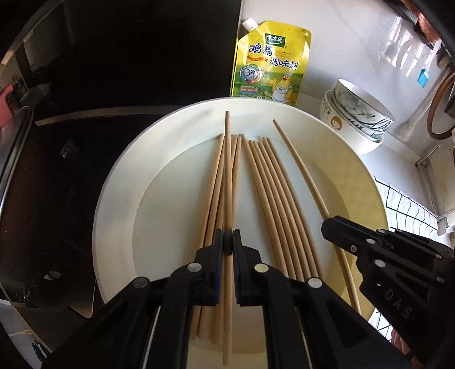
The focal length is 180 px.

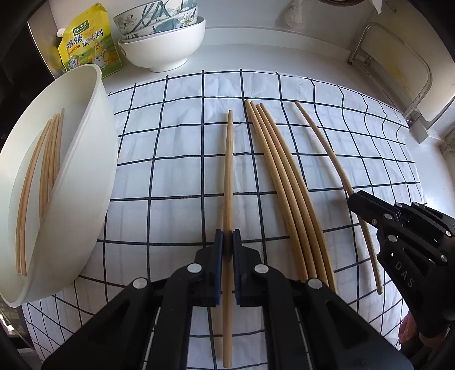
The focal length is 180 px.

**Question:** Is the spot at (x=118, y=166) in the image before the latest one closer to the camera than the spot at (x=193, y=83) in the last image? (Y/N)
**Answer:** Y

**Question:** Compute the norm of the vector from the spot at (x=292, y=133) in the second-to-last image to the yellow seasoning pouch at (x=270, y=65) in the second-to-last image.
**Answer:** approx. 14.0 cm

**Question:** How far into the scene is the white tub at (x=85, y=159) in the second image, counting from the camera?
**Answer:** approx. 8.2 cm

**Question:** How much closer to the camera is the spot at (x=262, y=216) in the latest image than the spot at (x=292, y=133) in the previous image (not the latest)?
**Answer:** 6.9 cm

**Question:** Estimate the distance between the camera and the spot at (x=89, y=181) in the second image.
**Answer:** approx. 9.0 cm

